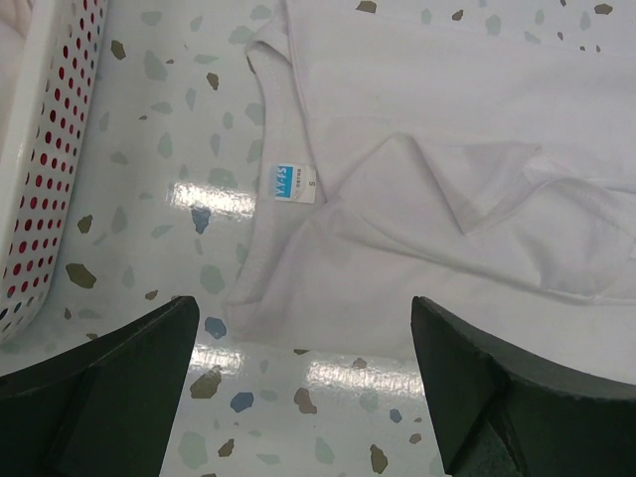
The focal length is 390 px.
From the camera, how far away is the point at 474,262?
266mm

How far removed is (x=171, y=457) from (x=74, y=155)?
198 millimetres

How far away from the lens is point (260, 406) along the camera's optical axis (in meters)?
0.25

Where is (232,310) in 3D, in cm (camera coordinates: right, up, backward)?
(-6.0, -4.5, -25.3)

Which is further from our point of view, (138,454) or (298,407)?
(298,407)

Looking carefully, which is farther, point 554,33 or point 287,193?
point 554,33

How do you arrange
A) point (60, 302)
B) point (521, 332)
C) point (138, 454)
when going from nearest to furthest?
point (138, 454), point (60, 302), point (521, 332)

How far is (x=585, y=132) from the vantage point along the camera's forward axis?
277 millimetres

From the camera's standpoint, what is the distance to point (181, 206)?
25.3cm

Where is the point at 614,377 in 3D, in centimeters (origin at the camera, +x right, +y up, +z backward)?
(20.4, -9.5, -26.9)

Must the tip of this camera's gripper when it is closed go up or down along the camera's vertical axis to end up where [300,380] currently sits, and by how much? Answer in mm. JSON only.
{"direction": "down", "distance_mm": 67}

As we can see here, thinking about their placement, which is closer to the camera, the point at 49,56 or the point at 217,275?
the point at 49,56

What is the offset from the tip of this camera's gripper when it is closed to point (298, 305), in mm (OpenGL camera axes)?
(-9, -18, -108)

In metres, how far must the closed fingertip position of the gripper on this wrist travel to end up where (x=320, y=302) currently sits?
0.11

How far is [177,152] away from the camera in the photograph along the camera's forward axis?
0.26 m

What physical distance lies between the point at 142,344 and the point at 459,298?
0.21m

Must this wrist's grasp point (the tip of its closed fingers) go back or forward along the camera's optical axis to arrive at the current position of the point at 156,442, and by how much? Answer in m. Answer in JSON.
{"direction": "back", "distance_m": 0.038}

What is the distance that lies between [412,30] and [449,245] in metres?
0.15

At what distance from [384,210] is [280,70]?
118 mm

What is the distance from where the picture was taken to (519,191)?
271mm

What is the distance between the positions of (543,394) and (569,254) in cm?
25.1

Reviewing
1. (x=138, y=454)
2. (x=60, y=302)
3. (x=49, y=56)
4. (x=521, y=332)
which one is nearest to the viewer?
(x=138, y=454)

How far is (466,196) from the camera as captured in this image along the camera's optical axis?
10.54 inches

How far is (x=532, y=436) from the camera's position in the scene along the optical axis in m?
0.07

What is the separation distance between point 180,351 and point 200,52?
213 mm

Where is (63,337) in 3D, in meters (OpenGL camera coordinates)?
(-0.167, -0.061, -0.244)

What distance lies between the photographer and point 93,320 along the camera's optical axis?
0.807 ft
